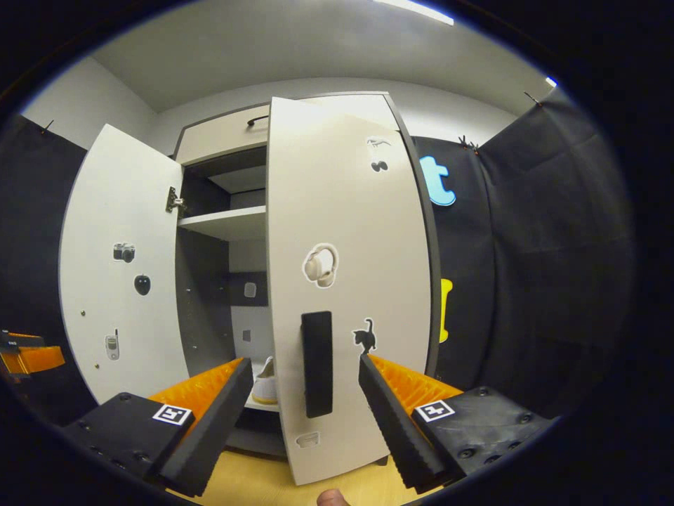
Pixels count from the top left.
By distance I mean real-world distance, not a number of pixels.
The distance from point [375, 346] to point [116, 304] is 40.1 centimetres.
The distance from point [124, 238] to point [140, 354] is 22.9 centimetres.
The distance from point [437, 114] to point [309, 263] is 153.0 centimetres.
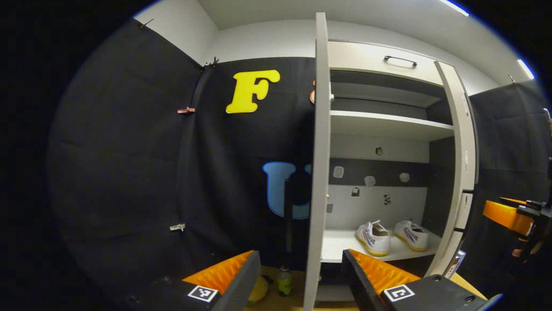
The distance from point [371, 243] to point [426, 213] is 37.0 centimetres.
The distance from point [201, 67] to point [377, 256] is 141.7 centimetres.
The distance from point [423, 268] to point [446, 184] is 40.2 centimetres.
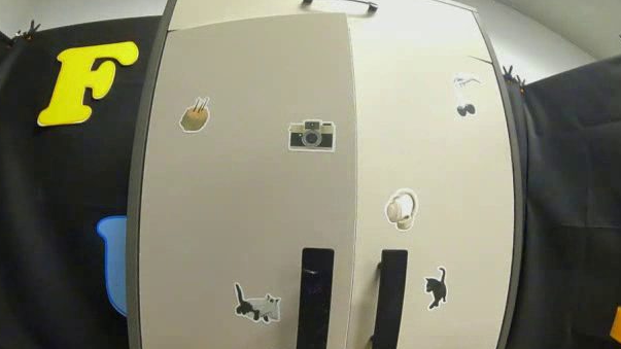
The distance from point [335, 91] to point [488, 326] is 39.8 centimetres.
The distance from point [492, 207] to point [359, 75] is 25.6 centimetres.
The distance from point [294, 207] to point [177, 3] is 41.9 centimetres.
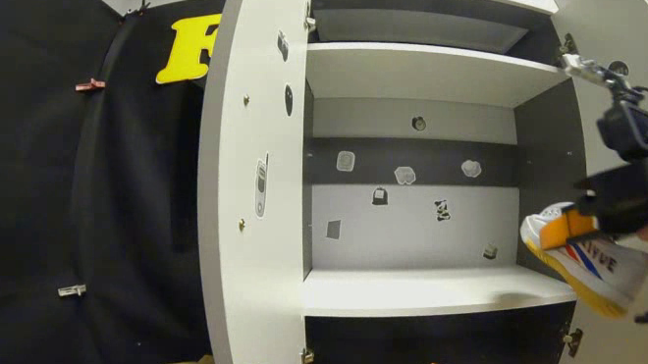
The distance from point [567, 345] to point [489, 240] is 34.7 centimetres.
The distance from point [323, 61] to point [572, 305] is 64.7 centimetres.
The distance from point [320, 340] to point [511, 130] is 72.6 centimetres.
